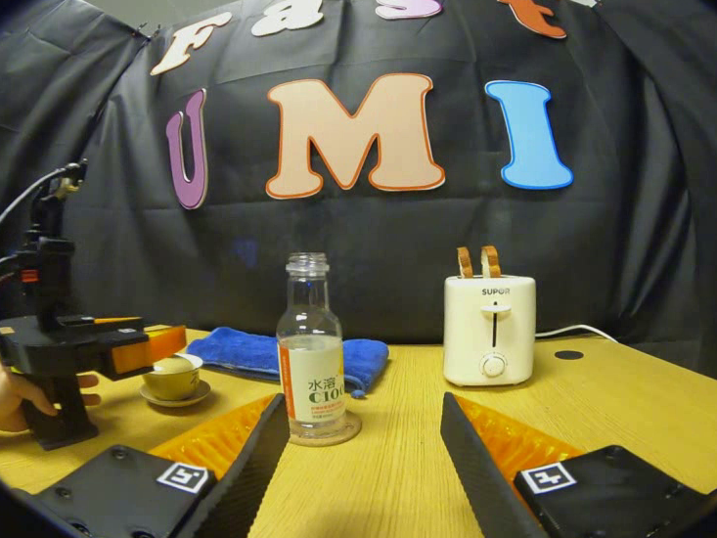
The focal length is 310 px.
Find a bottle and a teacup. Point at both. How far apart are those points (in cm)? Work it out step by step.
Bottle: pixel (311, 355), depth ≈ 27.4 cm
Teacup: pixel (172, 379), depth ≈ 29.2 cm
Difference in the image plane ≈ 18.8 cm
Depth difference = 29.2 − 27.4 = 1.8 cm
Total distance = √(difference in the image plane² + depth difference²) = √(18.8² + 1.8²) = 18.9 cm
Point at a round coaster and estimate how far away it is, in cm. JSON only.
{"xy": [343, 434], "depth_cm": 29.0}
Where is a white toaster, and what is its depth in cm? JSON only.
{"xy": [489, 330], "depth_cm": 39.1}
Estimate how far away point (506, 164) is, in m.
0.588
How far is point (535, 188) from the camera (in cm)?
57.9
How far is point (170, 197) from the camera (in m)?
0.676
